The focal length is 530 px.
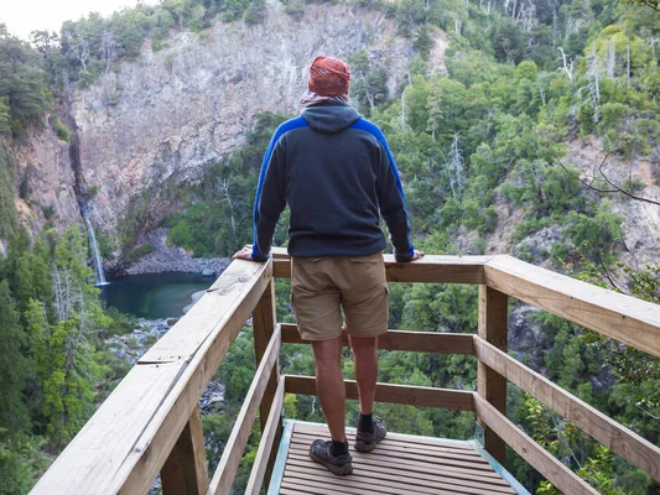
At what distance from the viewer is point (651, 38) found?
25.9m

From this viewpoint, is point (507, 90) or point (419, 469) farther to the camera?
point (507, 90)

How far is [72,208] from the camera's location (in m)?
35.0

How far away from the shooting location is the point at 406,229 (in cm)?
208

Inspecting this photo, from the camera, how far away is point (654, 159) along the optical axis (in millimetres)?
22269

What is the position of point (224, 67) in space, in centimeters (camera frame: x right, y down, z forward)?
(-819, -1402, 4136)

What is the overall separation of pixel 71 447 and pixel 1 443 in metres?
17.6

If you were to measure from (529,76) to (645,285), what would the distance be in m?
33.8

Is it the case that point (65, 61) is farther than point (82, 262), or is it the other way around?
point (65, 61)

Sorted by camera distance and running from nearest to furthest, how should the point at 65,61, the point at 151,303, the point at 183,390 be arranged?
the point at 183,390 → the point at 151,303 → the point at 65,61

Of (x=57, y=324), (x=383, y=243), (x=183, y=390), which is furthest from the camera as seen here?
(x=57, y=324)

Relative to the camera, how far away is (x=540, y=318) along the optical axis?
1898 cm

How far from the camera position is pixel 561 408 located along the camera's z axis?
1.65 m

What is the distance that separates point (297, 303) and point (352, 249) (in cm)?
29

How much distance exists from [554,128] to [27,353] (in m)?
25.2

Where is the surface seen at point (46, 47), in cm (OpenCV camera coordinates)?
(-2044, -1442, 3809)

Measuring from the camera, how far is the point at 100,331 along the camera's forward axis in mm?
25514

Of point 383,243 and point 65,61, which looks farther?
point 65,61

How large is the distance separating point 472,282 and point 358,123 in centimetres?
83

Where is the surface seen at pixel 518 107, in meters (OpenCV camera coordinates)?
(11.13, -8.31, 31.73)

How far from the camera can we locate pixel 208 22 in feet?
141

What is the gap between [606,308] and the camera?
4.48 ft

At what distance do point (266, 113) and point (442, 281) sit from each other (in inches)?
1560
